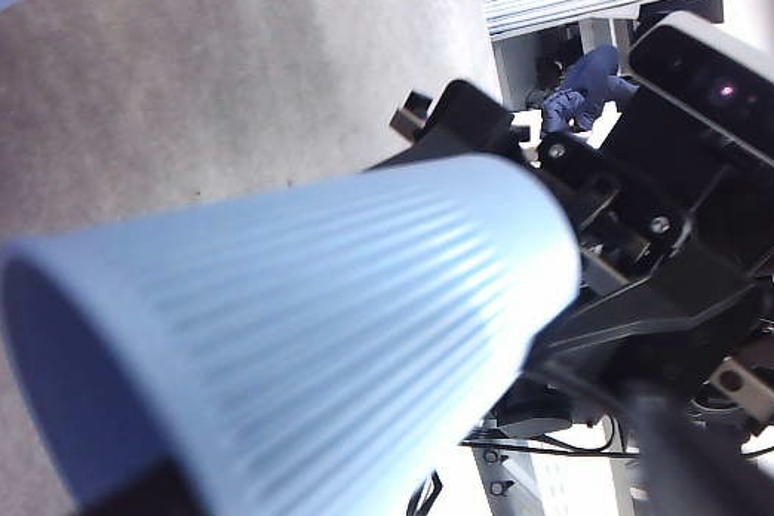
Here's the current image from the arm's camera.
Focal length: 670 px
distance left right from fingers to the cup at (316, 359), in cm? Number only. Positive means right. -2.2
